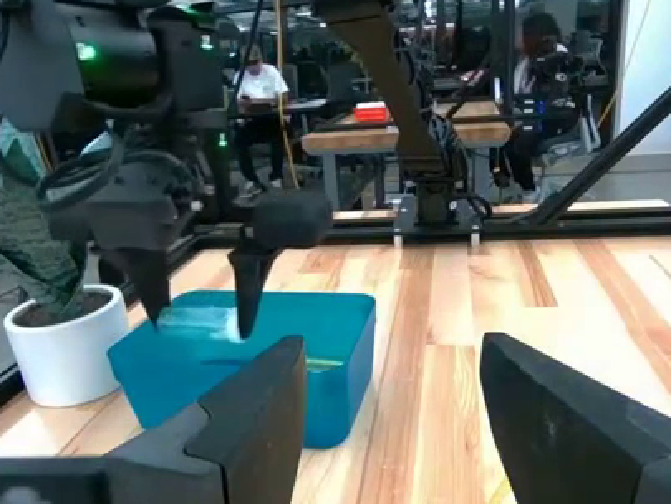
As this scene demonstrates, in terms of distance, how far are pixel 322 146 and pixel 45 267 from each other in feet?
5.015

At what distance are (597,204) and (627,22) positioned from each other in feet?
12.573

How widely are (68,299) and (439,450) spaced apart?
1.072 ft

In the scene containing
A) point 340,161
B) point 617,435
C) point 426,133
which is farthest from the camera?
point 340,161

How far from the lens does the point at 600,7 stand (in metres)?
3.653

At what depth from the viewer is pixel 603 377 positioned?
417mm

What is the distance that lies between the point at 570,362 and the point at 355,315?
186 mm

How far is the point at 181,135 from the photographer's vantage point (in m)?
0.322

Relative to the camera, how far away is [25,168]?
40.6 cm

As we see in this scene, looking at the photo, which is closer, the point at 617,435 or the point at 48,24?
the point at 617,435

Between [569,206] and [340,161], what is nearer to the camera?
[569,206]

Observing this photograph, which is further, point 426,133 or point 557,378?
point 426,133

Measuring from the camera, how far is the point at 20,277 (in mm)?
437

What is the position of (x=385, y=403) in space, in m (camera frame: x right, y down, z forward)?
(0.039, 0.118, 0.414)

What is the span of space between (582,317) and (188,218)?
40.1 cm

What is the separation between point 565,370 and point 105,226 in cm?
27.6

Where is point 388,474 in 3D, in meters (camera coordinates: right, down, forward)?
(0.034, 0.144, 0.341)

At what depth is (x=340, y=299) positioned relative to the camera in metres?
0.458

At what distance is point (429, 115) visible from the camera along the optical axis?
2.140ft

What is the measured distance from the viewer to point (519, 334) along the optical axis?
0.498 metres

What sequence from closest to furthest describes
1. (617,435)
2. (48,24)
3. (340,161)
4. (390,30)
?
(617,435)
(48,24)
(390,30)
(340,161)

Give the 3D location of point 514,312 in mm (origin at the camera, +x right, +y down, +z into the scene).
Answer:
(183, 62, 541)

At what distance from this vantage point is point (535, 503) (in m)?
0.081
